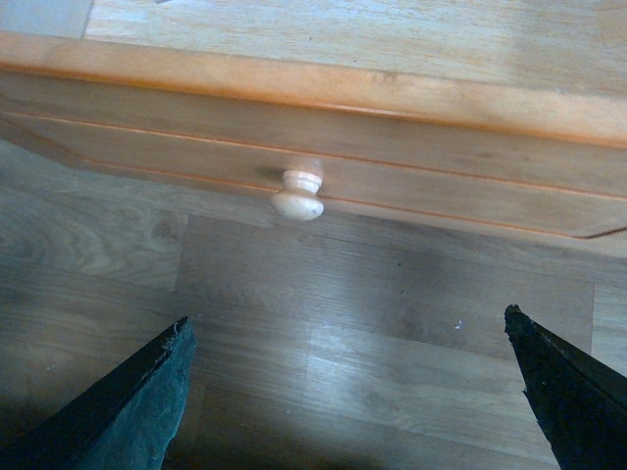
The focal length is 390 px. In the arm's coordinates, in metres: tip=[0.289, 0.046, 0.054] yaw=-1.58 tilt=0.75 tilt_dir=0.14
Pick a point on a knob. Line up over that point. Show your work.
Knob: at (299, 192)
Where the gripper would land: (363, 327)
Offset right in the picture ≈ -0.024 m
Offset up in the picture ≈ 0.059 m
Picture right, in the arm's axes = (cos(yaw), sin(yaw)) = (cos(-1.58), sin(-1.58)) = (-0.009, -1.000)
Picture up, in the arm's axes = (-sin(yaw), cos(yaw)) = (1.000, -0.009)
Move = offset right · picture right + offset up · picture up = -0.024 · (-0.009, -1.000) + 0.059 · (1.000, -0.009) = (0.059, 0.023) m
Target = tip + move = (0.289, 0.046) + (0.059, 0.023) = (0.348, 0.069) m
Distance to move = √(0.059² + 0.023²) = 0.063 m
Lined up before moving (within 0.02 m)? 0.063 ≥ 0.02, so no
